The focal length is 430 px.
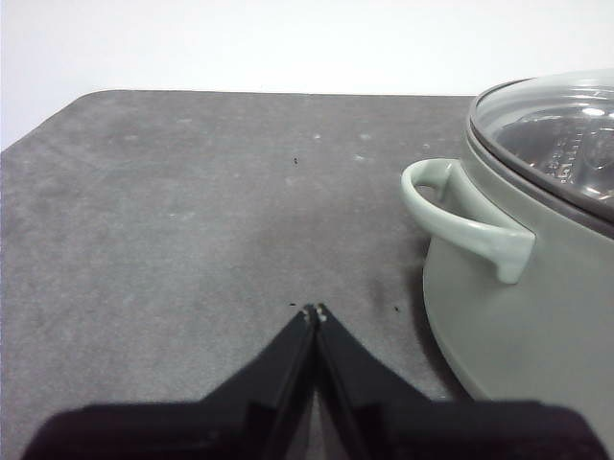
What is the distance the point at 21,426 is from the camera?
0.750 ft

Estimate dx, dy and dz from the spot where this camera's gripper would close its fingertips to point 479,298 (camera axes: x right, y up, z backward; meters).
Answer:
(0.078, -0.005, -0.073)

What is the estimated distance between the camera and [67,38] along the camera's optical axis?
2.269 feet

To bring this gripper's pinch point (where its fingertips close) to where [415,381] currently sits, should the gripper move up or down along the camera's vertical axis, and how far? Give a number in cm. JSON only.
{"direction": "down", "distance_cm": 6.3}

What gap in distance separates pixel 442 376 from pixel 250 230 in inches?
8.02

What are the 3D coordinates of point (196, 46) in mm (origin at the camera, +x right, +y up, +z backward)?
(-189, 296, -702)

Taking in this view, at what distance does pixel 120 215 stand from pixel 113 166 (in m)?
0.114

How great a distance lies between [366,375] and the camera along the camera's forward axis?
8.8 cm

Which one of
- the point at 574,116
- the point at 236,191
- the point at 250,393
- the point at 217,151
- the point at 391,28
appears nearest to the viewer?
the point at 250,393

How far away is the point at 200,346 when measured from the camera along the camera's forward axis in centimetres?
27.7

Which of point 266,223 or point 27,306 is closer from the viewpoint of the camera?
point 27,306

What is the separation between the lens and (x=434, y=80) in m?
0.743

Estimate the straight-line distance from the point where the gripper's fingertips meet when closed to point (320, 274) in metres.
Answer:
0.207

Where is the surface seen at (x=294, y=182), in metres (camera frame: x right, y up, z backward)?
(-0.022, 0.052, -0.468)

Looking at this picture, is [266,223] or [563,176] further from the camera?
[266,223]

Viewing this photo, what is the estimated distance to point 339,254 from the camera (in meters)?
0.361

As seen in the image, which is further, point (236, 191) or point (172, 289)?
point (236, 191)

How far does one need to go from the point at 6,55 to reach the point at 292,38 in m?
0.462

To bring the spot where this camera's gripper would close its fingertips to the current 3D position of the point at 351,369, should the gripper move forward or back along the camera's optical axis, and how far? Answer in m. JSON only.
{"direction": "back", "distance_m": 0.043}

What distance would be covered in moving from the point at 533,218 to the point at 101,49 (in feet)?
2.424

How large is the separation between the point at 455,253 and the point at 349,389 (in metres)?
0.156

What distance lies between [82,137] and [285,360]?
1.860 ft

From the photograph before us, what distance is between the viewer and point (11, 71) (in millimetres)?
714

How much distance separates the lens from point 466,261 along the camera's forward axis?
0.212 meters

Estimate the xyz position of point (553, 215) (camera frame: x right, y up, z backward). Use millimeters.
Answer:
(90, 6, -166)

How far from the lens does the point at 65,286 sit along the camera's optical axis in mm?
320

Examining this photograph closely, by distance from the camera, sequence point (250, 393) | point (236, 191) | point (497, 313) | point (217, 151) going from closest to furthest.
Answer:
point (250, 393) → point (497, 313) → point (236, 191) → point (217, 151)
